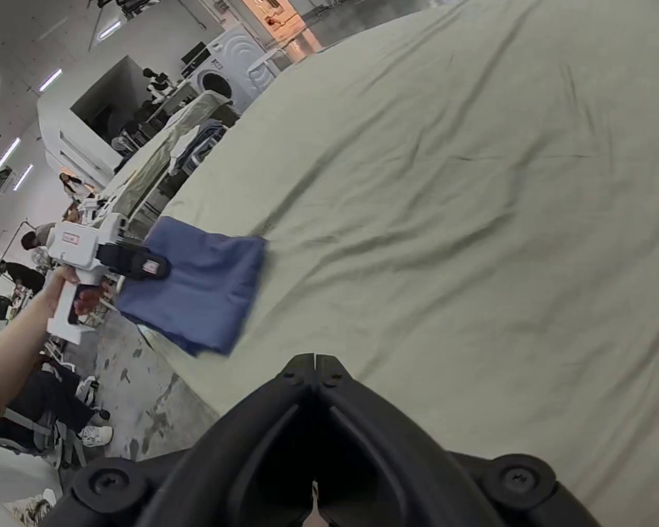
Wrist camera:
[request] How far away does the spot at pixel (297, 115) sit from the point where this was shot? Roughly is fine. Say it as you would aloud.
[reply] Six hundred eighty-one millimetres
[request] What distance separates the spot at pixel (344, 146) from the camera? Roughly is fine. Say it as you would aloud.
[reply] Four hundred sixty-nine millimetres
[request] What is the distance between the camera and the spot at pixel (427, 333)? Roughly is fine. Say it as you would aloud.
[reply] Two hundred thirty-eight millimetres
[request] Please identify which of the spot at pixel (333, 253) and the spot at pixel (186, 13) is nearest the camera.
[reply] The spot at pixel (333, 253)
[request] Depth of the spot at pixel (68, 294) from the viewer? Roughly is fine. Say it as you would aloud.
[reply] Three hundred seventy-one millimetres
[request] Now find how far the spot at pixel (333, 253) is from the spot at pixel (427, 333). Roughly is fine. Say it as you would aloud.
[reply] One hundred fifty-one millimetres
[request] Tell me the distance from the camera to the spot at pixel (374, 9). Roughly is fine. Say it as you would aloud.
[reply] Three thousand two hundred twenty-three millimetres
[request] How much is the distance from the spot at pixel (68, 294) to the spot at pixel (186, 13)? Roughly is fine. Say it as you would aloud.
[reply] Eight thousand seven hundred seventy-two millimetres
